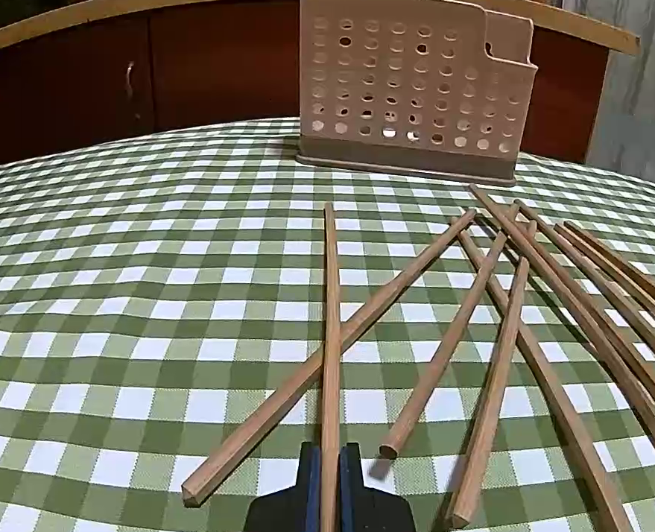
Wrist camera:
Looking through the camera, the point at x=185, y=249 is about 252 millimeters away.
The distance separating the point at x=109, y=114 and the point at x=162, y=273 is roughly 609 millimeters.
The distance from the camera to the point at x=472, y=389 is 167 millimeters.
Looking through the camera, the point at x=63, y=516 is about 112 millimeters away.
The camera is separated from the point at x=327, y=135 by 361 millimeters.
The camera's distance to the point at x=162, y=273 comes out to 230 millimeters.
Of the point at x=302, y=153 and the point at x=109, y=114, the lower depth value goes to the point at x=302, y=153.
